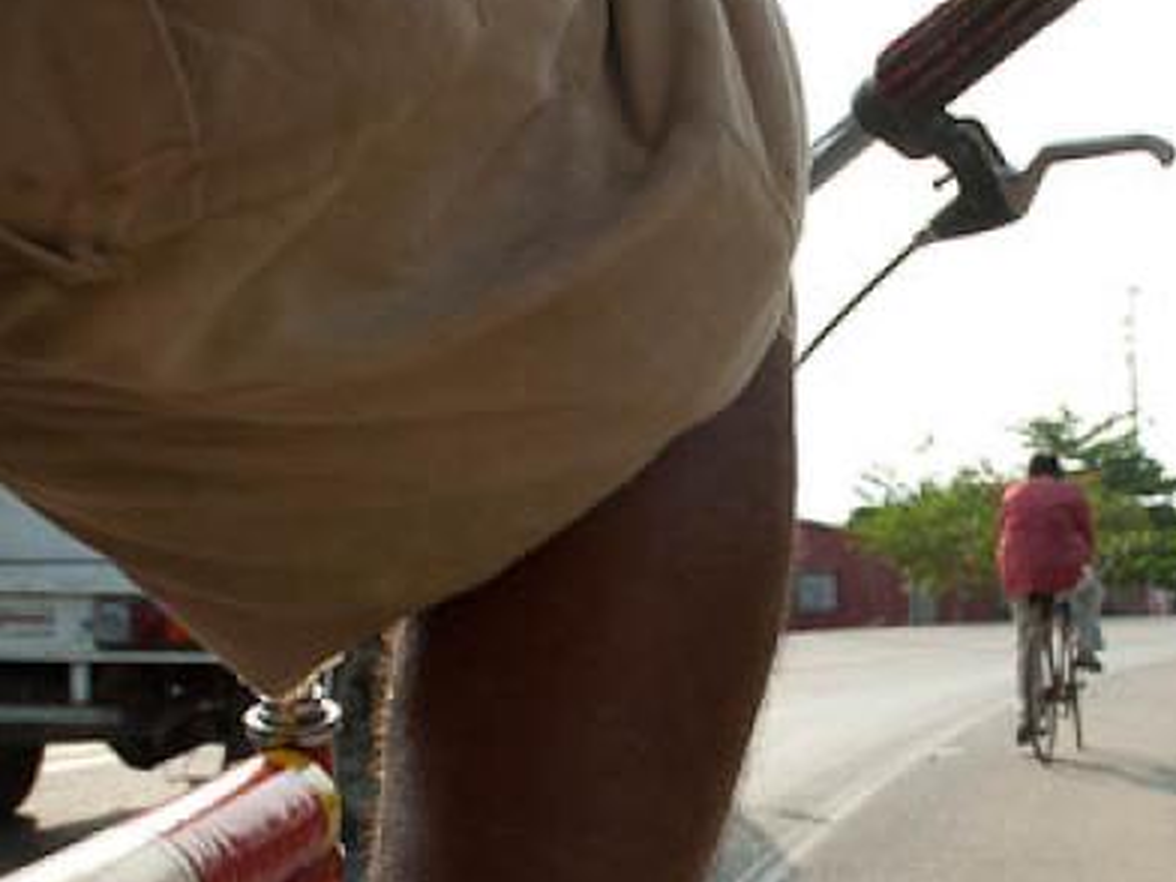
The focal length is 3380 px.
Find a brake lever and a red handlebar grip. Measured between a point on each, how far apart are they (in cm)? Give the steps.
Brake lever: at (1009, 184), depth ≈ 145.5 cm
Red handlebar grip: at (982, 22), depth ≈ 137.5 cm
Difference in the image plane ≈ 5.3 cm
Depth difference = 145.5 - 137.5 = 8.0 cm
Distance = sqrt(difference in the image plane^2 + depth difference^2) = sqrt(5.3^2 + 8.0^2) = 9.6 cm
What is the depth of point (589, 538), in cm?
113.2
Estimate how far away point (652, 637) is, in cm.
113.5
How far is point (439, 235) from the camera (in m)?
1.066
